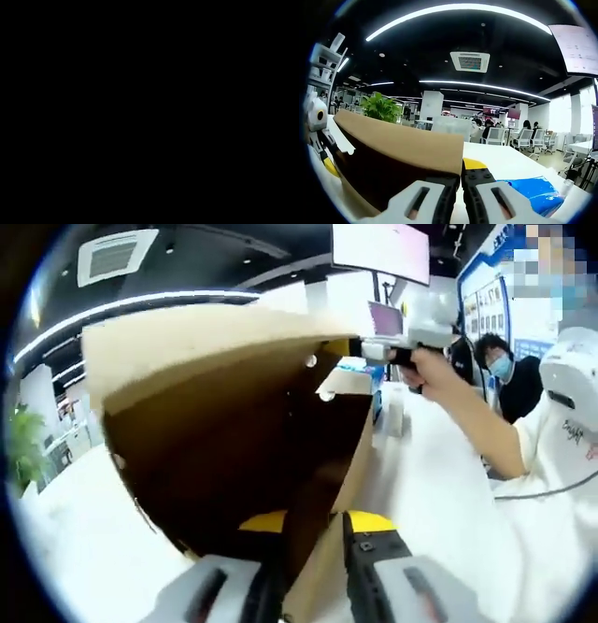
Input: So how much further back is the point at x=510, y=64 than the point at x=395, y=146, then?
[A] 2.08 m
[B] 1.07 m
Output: [A] 2.08 m
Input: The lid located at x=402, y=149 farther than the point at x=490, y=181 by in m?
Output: 0.02 m
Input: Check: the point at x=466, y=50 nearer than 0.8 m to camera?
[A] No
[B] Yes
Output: [A] No
